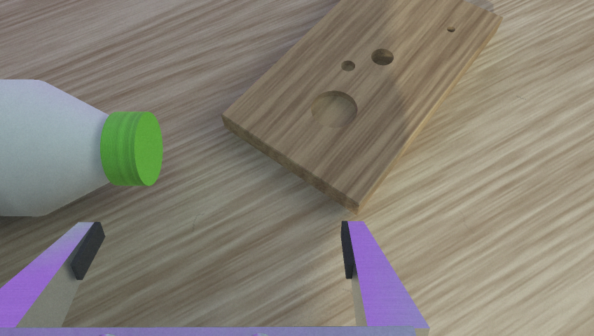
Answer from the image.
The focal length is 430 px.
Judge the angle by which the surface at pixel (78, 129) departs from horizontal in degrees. approx. 27 deg
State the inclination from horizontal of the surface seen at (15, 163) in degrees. approx. 50 deg
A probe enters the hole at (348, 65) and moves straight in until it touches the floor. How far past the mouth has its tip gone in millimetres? approx. 3 mm
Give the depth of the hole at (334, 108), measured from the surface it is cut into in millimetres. approx. 4 mm
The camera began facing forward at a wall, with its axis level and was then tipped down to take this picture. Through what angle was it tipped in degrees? approx. 60 deg
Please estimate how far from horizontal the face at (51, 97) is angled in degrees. approx. 40 deg
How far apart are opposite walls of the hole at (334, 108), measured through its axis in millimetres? approx. 22 mm
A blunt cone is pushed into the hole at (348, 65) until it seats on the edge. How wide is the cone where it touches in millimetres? approx. 7 mm
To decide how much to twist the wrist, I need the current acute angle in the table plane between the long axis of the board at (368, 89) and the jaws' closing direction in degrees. approx. 52 deg
